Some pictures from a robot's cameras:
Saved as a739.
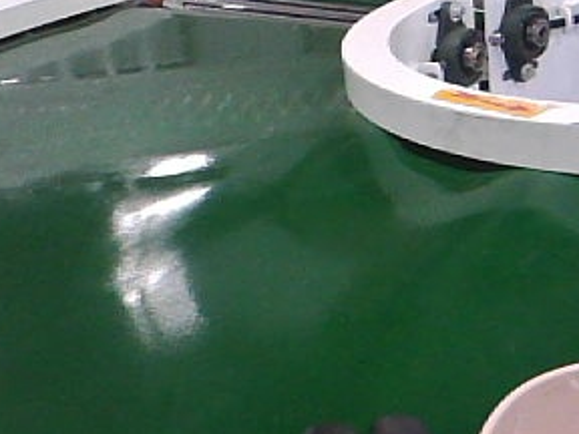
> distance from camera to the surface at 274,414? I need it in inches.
16.1 in
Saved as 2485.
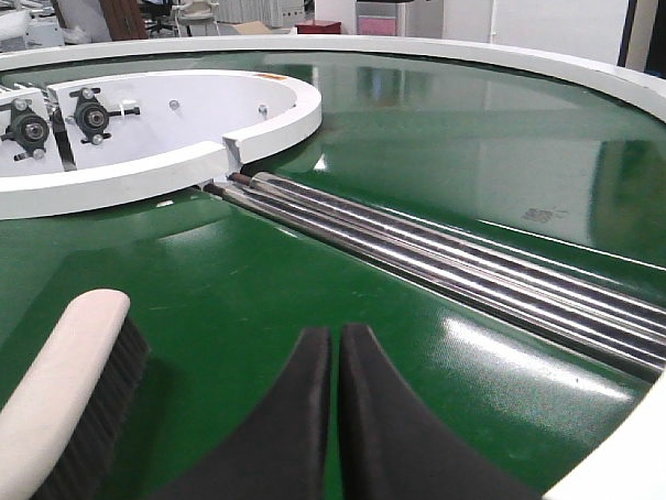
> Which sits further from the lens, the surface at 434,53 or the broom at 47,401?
the surface at 434,53
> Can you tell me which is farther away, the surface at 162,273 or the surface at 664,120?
the surface at 664,120
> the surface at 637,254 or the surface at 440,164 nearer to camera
the surface at 637,254
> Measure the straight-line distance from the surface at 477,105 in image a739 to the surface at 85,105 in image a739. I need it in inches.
15.8 in
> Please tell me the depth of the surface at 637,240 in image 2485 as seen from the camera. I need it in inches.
18.8 in
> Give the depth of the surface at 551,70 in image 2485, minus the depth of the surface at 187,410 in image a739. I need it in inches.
24.8 in
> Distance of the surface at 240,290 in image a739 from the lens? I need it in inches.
20.3 in
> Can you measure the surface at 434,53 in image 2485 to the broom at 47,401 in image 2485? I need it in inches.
49.0 in
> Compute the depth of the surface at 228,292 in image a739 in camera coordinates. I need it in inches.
20.4 in
